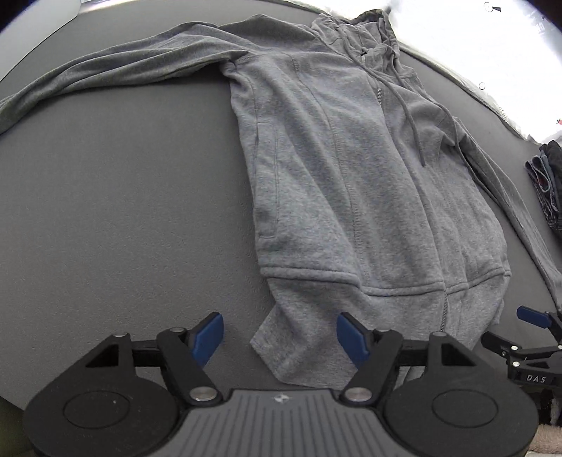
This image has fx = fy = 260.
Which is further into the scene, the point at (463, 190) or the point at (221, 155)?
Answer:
the point at (463, 190)
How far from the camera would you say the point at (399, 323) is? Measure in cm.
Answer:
roughly 17.3 centimetres
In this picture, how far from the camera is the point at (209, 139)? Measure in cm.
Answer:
roughly 21.4 centimetres
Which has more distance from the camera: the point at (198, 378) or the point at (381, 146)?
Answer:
the point at (381, 146)
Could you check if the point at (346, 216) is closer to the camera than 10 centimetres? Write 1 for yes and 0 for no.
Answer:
0
